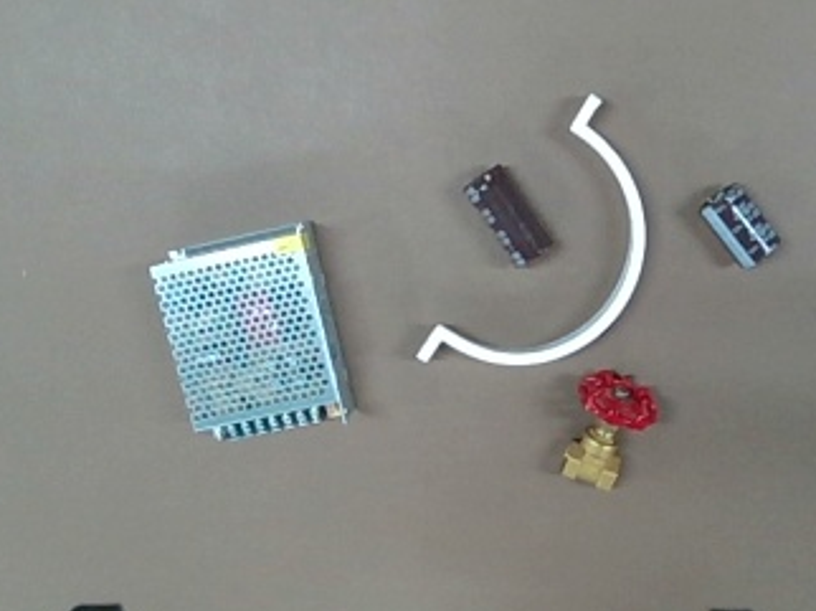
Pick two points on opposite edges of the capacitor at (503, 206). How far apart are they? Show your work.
Real size ≈ 6.5 cm
Endpoints: (479, 172), (540, 256)
Apparent size = √((540 - 479)² + (256 - 172)²) = 104 px
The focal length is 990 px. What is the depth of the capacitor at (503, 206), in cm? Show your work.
Distance = focal length × real size / apparent size = 990 × 6.5 / 104 = 61.9 cm
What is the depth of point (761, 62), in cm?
61.4
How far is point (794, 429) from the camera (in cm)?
64.6
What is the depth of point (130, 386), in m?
0.667
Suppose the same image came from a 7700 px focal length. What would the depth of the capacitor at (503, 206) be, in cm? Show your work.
Distance = focal length × real size / apparent size = 7700 × 6.5 / 104 = 481.2 cm
